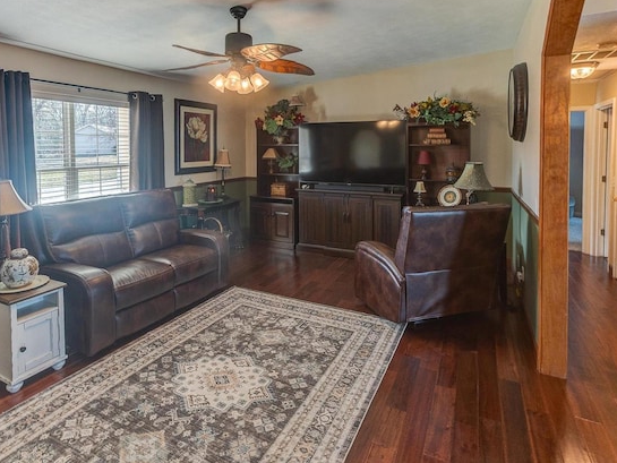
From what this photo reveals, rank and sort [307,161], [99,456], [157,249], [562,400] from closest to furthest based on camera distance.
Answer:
[99,456]
[562,400]
[157,249]
[307,161]

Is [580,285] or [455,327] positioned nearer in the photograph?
[455,327]

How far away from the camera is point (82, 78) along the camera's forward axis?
4.21m

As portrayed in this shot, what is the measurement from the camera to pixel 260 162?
6797 mm

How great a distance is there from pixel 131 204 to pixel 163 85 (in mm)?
1928

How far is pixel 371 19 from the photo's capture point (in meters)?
3.62

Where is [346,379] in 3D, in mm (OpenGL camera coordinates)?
(243, -945, -2731)

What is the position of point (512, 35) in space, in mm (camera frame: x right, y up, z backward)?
(2084, 2007, -4510)

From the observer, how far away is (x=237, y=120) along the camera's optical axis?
6.73m

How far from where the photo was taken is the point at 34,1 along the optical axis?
9.01 ft

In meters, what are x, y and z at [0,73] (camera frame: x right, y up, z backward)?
(-2.47, 1.27, -3.33)

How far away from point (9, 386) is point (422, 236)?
295 centimetres

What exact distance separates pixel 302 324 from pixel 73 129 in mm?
2985

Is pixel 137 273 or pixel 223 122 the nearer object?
pixel 137 273

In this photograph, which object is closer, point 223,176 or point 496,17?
point 496,17

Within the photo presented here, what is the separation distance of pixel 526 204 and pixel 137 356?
3347mm

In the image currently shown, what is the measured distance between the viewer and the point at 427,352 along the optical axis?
123 inches

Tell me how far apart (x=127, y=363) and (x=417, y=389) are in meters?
1.92

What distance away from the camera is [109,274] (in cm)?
312

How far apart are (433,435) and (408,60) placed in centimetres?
447

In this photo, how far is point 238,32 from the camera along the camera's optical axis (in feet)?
10.7

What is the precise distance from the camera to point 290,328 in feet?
11.5

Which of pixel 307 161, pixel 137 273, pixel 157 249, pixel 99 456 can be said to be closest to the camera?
pixel 99 456
